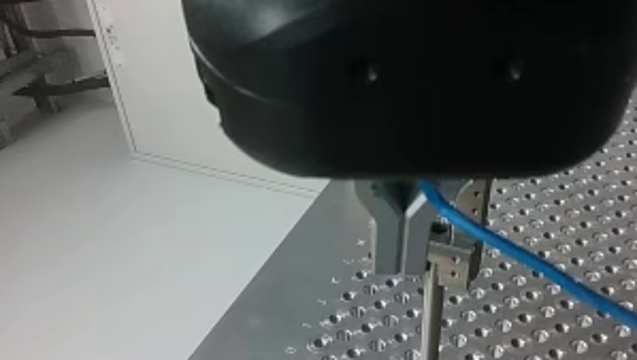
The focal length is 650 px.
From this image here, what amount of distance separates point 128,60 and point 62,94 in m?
0.582

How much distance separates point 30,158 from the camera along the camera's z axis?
188.9 centimetres

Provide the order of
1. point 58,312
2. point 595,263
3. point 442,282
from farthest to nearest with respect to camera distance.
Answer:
point 58,312, point 595,263, point 442,282

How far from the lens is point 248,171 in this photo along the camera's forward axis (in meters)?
1.705

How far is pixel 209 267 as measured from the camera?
145.3 centimetres

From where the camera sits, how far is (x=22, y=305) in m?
1.397

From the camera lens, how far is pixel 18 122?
2.073 meters

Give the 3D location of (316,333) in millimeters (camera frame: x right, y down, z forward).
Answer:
(-1, 86, 361)

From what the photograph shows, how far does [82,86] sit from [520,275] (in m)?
1.885

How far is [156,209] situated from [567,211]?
4.400 feet

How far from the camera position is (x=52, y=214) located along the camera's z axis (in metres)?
1.661

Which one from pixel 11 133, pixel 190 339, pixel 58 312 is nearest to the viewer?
pixel 190 339

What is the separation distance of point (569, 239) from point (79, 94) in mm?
2045

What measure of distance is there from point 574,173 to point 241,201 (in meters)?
1.245

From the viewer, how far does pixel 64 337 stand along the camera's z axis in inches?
51.71

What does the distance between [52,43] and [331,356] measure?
6.315 ft

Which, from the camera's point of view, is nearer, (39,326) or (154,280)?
(39,326)

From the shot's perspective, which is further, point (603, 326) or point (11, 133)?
point (11, 133)

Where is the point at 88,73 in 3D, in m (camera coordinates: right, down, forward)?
(-0.711, -0.328, 2.073)

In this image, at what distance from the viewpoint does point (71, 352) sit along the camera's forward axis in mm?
1276

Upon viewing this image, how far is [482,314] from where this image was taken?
14.34 inches

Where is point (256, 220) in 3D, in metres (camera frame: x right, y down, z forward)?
(-0.151, 0.099, 1.588)

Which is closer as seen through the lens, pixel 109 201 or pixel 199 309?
pixel 199 309
